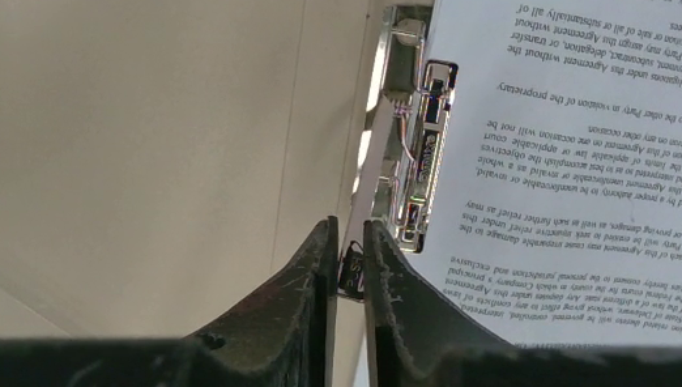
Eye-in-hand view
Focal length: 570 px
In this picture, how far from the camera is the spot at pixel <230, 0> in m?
Roughly 0.176 m.
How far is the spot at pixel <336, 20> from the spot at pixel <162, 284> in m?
approx 0.115 m
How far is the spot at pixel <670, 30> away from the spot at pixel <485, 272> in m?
I'd say 0.108 m.
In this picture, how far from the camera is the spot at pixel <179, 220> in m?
It's 0.203 m away.
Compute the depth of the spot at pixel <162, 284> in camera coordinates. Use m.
0.212 m from the camera.
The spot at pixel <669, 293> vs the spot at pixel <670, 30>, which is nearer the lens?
The spot at pixel <670, 30> sits closer.
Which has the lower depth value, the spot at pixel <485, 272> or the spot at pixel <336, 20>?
Closer: the spot at pixel <336, 20>
